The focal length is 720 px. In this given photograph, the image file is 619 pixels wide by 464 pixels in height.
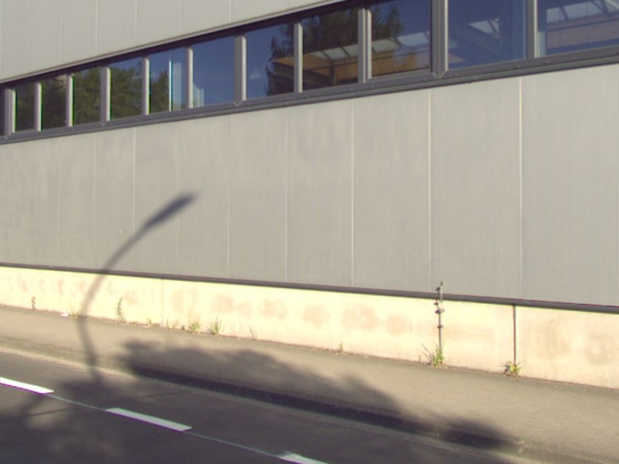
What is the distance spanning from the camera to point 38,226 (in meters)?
12.5

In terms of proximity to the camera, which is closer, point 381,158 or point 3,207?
point 381,158

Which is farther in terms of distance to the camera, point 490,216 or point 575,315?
point 490,216

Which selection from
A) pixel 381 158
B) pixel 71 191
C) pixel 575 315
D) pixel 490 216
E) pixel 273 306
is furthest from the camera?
pixel 71 191

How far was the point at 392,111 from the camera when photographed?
27.4 feet

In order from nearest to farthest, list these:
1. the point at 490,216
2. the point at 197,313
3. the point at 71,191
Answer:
the point at 490,216
the point at 197,313
the point at 71,191

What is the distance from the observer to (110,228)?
11.3 metres

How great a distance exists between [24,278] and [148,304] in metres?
3.39

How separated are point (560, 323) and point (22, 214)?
9510mm

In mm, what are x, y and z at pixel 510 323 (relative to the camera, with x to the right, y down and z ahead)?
(1985, 893, 7548)

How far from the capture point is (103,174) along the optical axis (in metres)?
11.4

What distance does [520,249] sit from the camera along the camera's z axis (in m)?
7.54

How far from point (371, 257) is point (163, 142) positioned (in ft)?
12.8

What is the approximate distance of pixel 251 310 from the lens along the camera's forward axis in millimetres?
9671

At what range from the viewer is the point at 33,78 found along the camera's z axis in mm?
12634

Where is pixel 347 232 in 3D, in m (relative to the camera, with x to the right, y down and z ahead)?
(0.43, 0.00, 8.72)

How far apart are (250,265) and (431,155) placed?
9.51 ft

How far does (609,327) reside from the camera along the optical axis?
23.3 ft

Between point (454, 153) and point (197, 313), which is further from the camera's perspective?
point (197, 313)

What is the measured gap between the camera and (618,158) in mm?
6985

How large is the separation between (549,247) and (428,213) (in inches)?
52.1

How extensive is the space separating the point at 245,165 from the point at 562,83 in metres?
4.11

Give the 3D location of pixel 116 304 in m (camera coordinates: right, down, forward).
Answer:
(-3.09, 1.12, 11.29)
